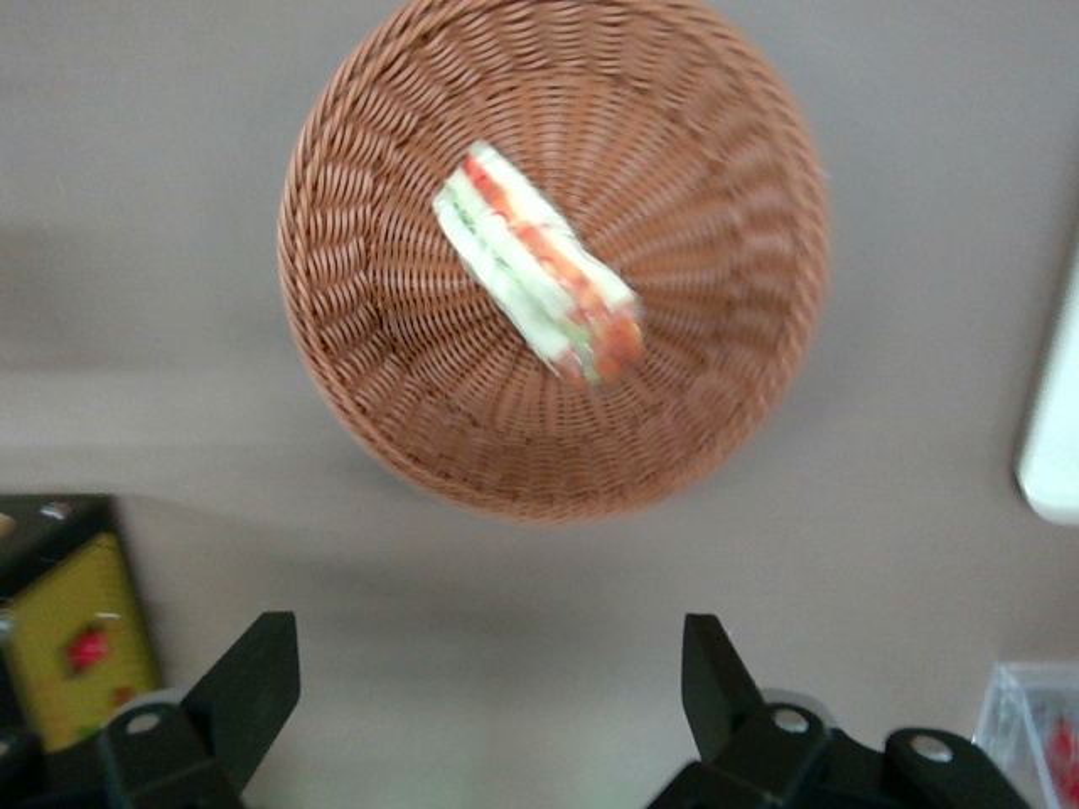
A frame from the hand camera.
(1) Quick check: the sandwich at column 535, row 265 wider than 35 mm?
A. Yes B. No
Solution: A
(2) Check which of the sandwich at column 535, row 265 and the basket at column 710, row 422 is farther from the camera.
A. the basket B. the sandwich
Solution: A
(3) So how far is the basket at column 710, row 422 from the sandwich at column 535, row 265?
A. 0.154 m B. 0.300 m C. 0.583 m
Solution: A
